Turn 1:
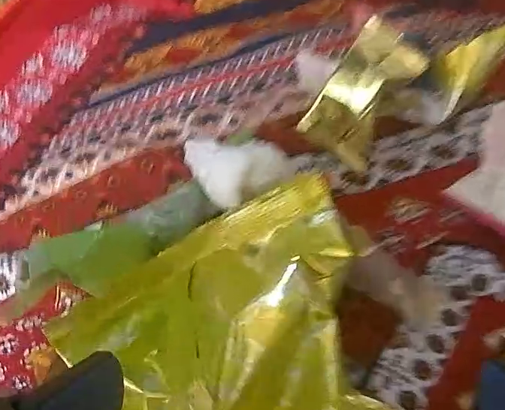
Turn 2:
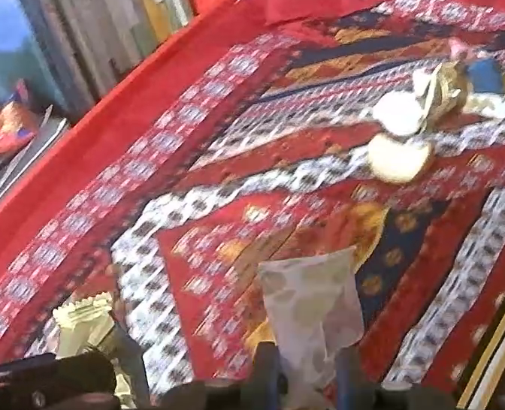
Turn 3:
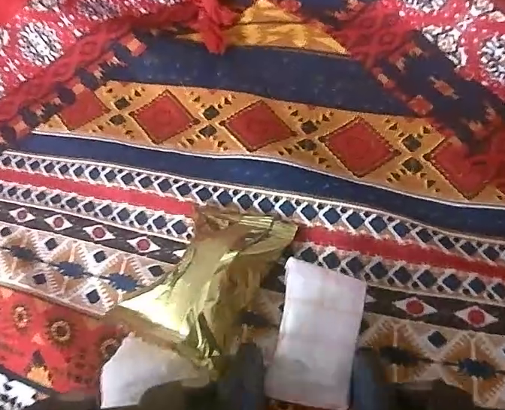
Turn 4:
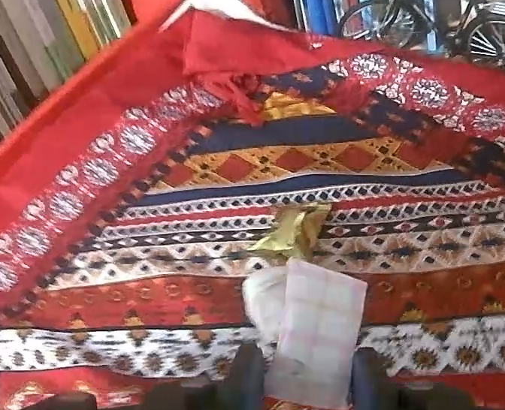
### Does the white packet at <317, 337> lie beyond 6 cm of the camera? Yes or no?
yes

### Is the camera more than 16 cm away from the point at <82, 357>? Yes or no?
yes

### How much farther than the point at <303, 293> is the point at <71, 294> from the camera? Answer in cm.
24.9 cm

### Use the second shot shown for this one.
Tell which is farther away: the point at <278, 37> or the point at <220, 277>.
the point at <278, 37>

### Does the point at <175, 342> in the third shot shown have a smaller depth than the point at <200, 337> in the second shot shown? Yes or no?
yes

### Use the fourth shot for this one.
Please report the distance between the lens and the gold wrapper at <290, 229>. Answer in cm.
35.2 cm

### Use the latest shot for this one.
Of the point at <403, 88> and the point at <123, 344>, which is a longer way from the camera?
the point at <403, 88>

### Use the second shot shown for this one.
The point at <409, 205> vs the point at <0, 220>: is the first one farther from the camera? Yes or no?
no

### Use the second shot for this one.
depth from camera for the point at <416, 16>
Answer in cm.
56.8 cm

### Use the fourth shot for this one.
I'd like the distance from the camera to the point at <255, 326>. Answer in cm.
32.4 cm

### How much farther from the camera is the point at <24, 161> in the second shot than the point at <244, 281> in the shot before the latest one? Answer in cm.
34.9 cm

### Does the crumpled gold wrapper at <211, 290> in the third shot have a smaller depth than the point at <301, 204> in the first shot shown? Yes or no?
yes

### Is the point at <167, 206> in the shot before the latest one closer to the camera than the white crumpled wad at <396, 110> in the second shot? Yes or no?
yes

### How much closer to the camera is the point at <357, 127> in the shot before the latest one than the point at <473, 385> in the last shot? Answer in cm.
4.0 cm

